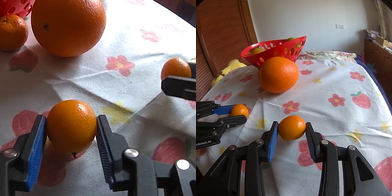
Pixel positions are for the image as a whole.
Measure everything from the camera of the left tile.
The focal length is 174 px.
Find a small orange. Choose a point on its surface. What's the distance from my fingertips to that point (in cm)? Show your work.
Where the fingertips would meet: pixel (72, 120), depth: about 13.1 cm
Small orange: pixel (72, 125), depth: about 10.3 cm
Ahead = object depth - fingertip depth = 10.3 - 13.1 = -2.8 cm
Right of the fingertips: about 0.0 cm
Down from the fingertips: about -0.4 cm
Total distance = sqrt(ahead^2 + right^2 + down^2) = sqrt((-2.8)^2 + 0.0^2 + (-0.4)^2) = 2.8 cm
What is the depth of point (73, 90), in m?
0.165
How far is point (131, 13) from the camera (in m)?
0.286
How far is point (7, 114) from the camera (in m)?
0.144
